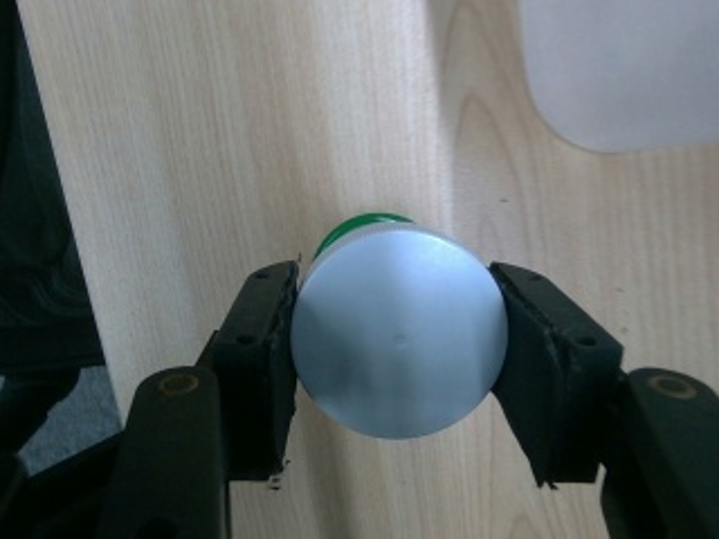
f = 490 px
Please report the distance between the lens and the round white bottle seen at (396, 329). 8.4 centimeters or so.
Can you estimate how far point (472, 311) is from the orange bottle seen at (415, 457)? I don't see an orange bottle.
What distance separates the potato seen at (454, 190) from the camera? I don't see the potato anywhere in the frame.
